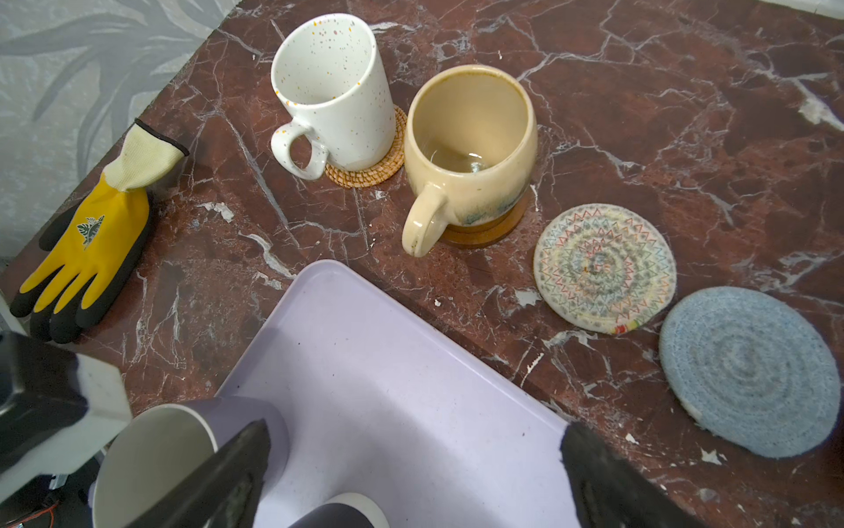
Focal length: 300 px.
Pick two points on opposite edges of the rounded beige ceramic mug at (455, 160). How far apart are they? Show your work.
Physical size ≈ 9.0 cm
Edge pixels: (405, 159), (534, 162)
Apparent size = √((534 - 405)² + (162 - 159)²) = 129 px
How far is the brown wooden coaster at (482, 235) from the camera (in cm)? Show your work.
Physical size ≈ 7.5 cm
Edge pixels: (448, 244), (525, 211)
Apparent size = √((525 - 448)² + (244 - 211)²) = 84 px
Depth = focal length × physical size / apparent size = 300 × 7.5 / 84 = 26.8 cm
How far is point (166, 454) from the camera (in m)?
0.222
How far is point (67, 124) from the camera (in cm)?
40.7
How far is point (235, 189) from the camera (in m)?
0.347
